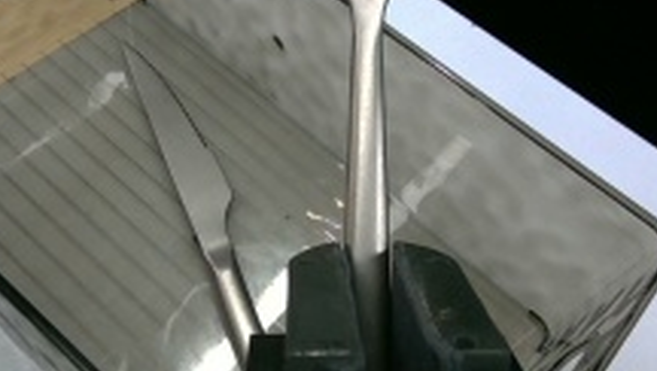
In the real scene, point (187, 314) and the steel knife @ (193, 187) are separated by 0.06 m, point to point.
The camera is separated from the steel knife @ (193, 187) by 0.27 m.
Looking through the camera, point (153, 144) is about 0.28 m away.
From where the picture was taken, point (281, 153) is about 0.29 m away.
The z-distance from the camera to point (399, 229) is 0.28 m.
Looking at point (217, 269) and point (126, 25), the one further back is point (126, 25).
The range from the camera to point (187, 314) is 0.24 m.
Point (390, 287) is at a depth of 0.10 m.
